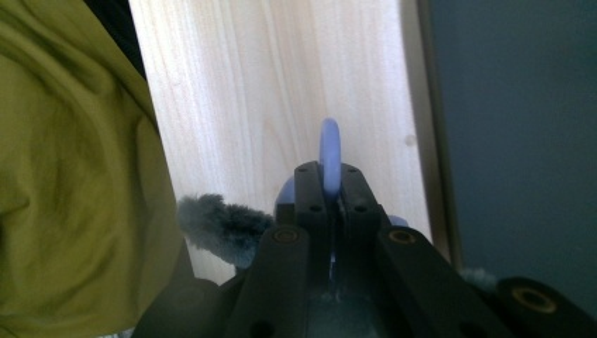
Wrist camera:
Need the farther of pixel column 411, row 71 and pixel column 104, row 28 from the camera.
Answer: Pixel column 104, row 28
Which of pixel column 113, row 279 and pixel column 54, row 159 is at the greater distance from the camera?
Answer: Pixel column 113, row 279
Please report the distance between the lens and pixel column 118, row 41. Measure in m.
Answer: Approximately 0.264 metres
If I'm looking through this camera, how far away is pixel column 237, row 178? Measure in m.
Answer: Approximately 0.192 metres
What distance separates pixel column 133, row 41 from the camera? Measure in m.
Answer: Approximately 0.263 metres
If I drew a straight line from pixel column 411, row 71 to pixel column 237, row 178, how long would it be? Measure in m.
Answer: Approximately 0.118 metres
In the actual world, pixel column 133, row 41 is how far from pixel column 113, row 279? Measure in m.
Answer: Approximately 0.215 metres
